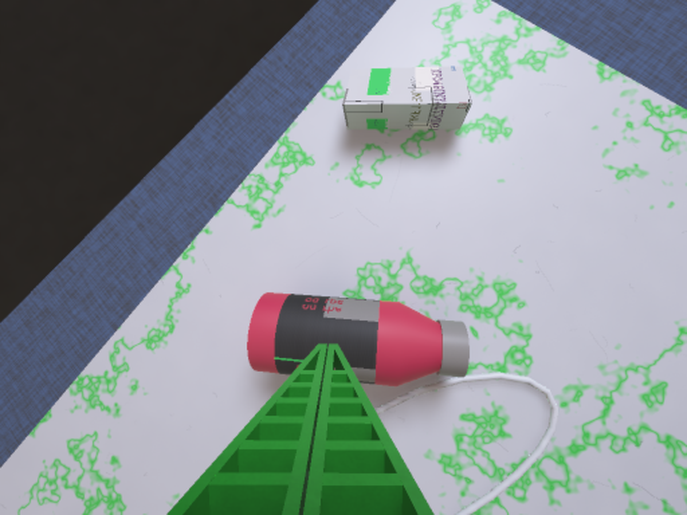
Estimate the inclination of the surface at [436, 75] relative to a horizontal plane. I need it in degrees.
31
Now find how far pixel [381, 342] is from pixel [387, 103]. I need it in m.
0.143
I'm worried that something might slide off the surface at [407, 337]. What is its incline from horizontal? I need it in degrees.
29
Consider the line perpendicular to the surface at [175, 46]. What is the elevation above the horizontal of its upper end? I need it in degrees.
0
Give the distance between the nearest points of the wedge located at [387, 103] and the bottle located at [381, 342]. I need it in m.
0.121
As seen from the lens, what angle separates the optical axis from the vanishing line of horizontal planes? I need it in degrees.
80
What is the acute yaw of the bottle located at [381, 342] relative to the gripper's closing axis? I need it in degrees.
4
